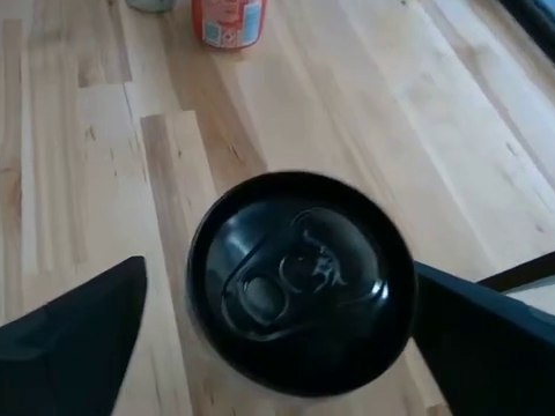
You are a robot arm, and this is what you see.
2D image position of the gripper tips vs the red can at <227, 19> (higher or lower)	lower
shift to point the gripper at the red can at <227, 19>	left: 2.6 centimeters / up: 9.4 centimeters
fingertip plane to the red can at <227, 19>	24.6 centimeters
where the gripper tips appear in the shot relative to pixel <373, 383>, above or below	above
